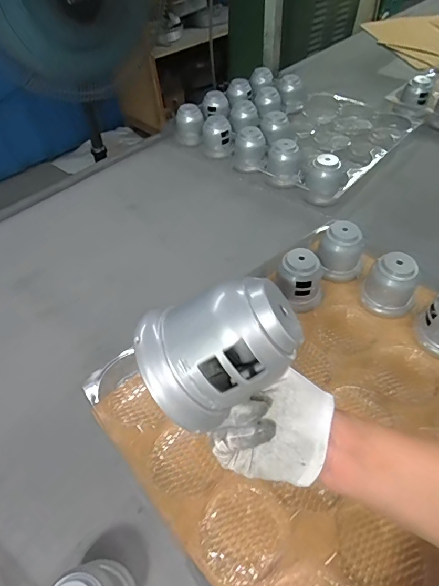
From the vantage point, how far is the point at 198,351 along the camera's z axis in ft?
0.71

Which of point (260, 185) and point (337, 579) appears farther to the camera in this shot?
point (260, 185)

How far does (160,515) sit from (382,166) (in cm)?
87.1

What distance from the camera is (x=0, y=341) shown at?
2.070 feet

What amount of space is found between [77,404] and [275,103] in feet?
3.20

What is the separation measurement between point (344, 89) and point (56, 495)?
1.93 m

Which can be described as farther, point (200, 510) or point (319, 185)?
point (319, 185)

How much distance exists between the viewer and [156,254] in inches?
32.82

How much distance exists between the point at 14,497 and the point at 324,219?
72.0cm

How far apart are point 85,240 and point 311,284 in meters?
0.53

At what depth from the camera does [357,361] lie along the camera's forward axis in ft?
1.88

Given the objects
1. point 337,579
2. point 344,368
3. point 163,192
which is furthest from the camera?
point 163,192

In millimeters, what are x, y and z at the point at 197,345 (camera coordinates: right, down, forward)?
(-13, 31, 217)

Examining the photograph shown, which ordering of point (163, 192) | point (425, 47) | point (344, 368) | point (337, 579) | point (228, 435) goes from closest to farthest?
point (228, 435) → point (337, 579) → point (344, 368) → point (163, 192) → point (425, 47)

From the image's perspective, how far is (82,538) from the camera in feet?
1.42

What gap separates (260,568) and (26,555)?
0.871 feet

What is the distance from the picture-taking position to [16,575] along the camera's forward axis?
0.41 meters

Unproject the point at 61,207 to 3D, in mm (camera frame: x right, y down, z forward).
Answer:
(-379, -205, 892)

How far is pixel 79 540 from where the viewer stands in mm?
431

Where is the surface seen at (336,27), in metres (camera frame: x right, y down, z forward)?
(0.605, -1.375, 1.922)

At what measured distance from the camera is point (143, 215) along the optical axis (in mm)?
866

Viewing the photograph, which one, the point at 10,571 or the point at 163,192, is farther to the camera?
the point at 163,192

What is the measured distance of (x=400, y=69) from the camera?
4.860ft
